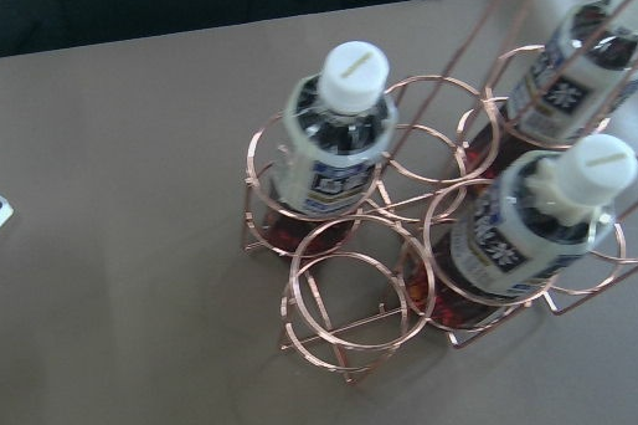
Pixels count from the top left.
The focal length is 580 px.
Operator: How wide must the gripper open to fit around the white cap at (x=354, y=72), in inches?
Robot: ~1.4 inches
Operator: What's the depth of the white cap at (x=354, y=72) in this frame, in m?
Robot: ~0.315 metres
